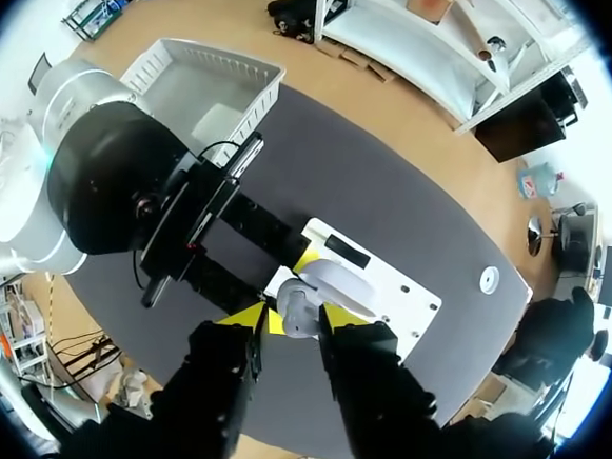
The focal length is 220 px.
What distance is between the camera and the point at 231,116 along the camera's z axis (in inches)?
13.58

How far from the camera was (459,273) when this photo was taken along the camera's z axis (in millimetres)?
360

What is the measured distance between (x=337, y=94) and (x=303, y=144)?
1.051 m

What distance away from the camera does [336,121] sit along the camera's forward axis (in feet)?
1.155

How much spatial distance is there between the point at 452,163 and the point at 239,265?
1.415 metres

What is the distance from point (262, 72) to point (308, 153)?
16.4 cm

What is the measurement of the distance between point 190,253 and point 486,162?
1823 millimetres

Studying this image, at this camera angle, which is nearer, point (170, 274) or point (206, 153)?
point (170, 274)

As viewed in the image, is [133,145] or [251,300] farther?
[251,300]

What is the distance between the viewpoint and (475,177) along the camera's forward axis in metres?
1.171

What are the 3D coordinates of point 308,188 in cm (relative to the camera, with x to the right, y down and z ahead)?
(0.3, -6.4, 34.6)

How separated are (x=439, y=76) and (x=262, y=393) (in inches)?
69.61

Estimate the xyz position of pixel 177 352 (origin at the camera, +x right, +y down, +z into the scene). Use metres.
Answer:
(-0.240, 0.234, 0.322)

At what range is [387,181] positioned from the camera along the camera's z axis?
13.94 inches

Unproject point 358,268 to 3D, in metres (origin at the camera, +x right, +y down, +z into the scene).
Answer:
(0.083, 0.062, 0.341)

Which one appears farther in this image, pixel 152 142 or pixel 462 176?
pixel 462 176

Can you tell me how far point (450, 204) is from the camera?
361mm

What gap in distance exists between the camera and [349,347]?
3.06 inches

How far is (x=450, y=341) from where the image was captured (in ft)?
1.169

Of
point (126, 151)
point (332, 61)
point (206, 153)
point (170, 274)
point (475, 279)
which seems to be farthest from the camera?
point (332, 61)

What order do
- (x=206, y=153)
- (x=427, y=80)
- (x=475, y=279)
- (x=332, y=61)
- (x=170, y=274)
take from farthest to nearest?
(x=332, y=61), (x=427, y=80), (x=475, y=279), (x=206, y=153), (x=170, y=274)

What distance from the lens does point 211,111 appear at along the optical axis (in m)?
0.344
